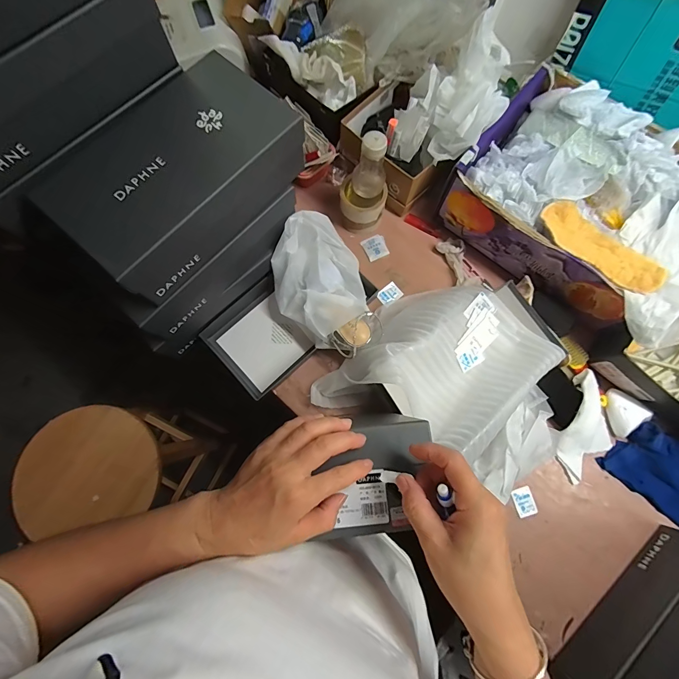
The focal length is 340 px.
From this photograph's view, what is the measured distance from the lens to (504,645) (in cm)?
23.7

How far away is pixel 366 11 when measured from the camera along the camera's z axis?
0.618 metres

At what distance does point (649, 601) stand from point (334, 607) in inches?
21.72

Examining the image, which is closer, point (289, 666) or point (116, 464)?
point (289, 666)

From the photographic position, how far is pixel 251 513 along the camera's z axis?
10.93 inches

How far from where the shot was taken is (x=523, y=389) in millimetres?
507

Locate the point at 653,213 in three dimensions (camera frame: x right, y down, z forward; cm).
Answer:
(50.3, -20.2, 55.1)

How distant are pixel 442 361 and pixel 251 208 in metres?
0.373

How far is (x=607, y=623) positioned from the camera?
52.9cm

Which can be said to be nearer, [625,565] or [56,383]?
[625,565]

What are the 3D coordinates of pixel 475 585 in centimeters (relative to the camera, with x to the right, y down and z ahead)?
(9.7, 17.5, 24.5)

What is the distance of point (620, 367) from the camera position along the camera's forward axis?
58.8 cm

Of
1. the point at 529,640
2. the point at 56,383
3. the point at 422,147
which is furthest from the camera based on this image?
the point at 56,383

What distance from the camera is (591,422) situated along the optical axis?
59.0 cm

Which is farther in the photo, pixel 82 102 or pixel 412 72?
pixel 412 72

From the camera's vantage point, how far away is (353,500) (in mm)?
324

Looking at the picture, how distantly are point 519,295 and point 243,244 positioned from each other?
482 millimetres

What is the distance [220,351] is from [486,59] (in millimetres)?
663

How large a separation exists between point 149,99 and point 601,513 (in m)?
0.938

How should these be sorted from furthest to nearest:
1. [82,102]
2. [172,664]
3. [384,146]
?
[384,146], [82,102], [172,664]

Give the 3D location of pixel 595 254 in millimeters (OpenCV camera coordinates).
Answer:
(408, -135, 547)

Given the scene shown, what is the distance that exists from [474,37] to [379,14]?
18.2 centimetres

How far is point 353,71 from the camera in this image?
63.8 centimetres
